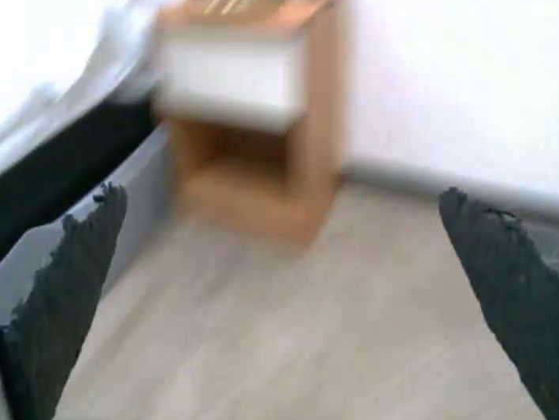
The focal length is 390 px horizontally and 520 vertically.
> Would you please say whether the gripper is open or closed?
It is open.
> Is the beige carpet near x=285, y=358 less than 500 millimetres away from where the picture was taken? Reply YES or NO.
NO
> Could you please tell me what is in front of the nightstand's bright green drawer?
The nightstand's drawer front is actually white rather than bright green, and the pale floor is in front of it.
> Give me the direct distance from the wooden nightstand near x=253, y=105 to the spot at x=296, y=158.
about 155 millimetres
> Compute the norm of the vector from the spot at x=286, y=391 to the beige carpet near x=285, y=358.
about 63 millimetres
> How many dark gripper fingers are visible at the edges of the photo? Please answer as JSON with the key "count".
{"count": 2}
